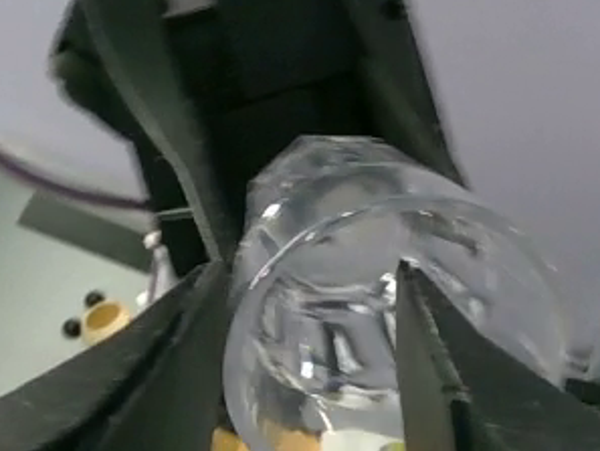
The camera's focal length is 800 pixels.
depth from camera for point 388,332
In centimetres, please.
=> ~16.4 centimetres.
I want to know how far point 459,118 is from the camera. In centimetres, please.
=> ~75.4 centimetres.
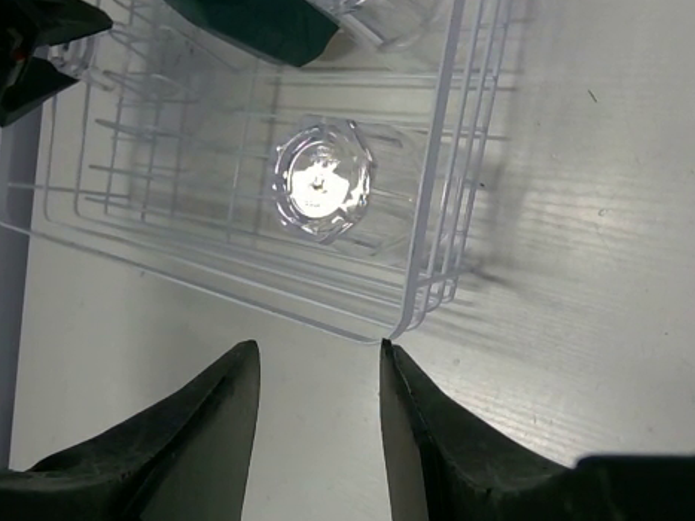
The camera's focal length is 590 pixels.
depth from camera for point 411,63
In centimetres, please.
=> ~39.5 centimetres.
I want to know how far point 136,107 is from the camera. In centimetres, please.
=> ~56.4 centimetres.
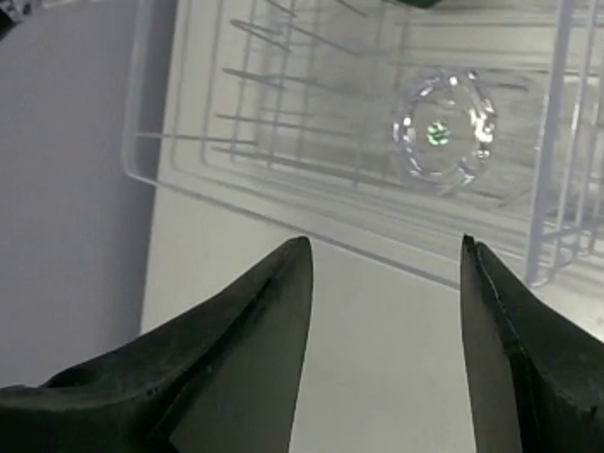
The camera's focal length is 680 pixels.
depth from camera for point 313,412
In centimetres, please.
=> ~57.6 centimetres.
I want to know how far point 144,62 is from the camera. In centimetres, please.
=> ~79.4 centimetres.
